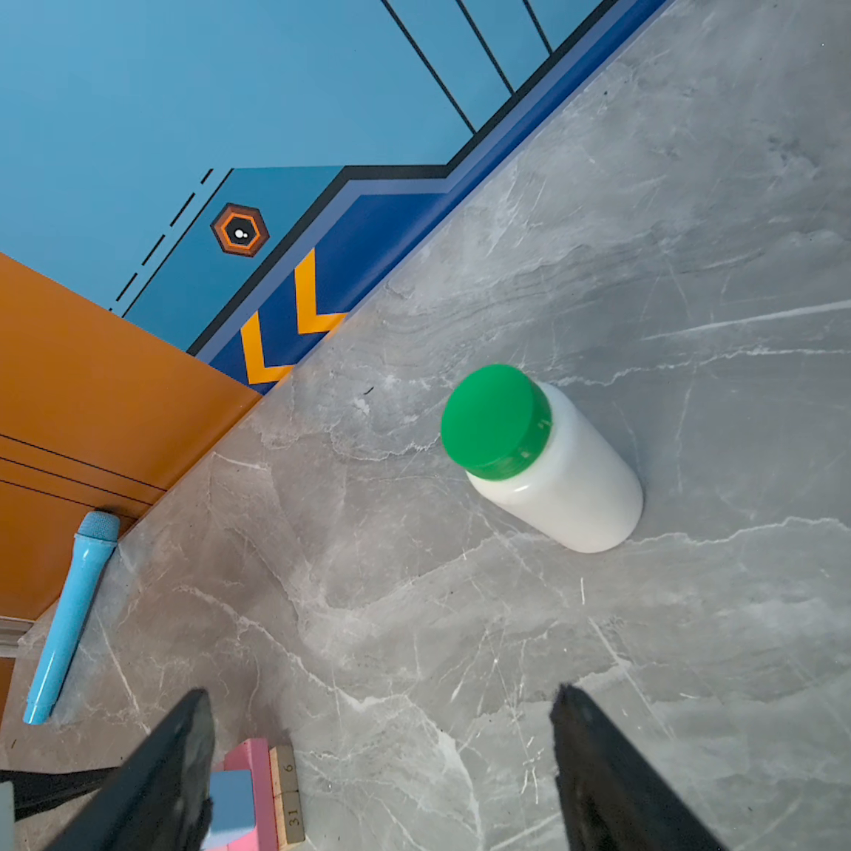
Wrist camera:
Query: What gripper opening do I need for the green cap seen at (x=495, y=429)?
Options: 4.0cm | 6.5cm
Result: 4.0cm
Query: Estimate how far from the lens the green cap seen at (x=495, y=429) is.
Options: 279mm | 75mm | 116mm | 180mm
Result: 180mm
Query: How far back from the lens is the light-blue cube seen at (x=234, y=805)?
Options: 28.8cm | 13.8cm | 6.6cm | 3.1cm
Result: 28.8cm
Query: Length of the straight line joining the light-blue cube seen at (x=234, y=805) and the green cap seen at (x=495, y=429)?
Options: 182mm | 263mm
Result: 263mm
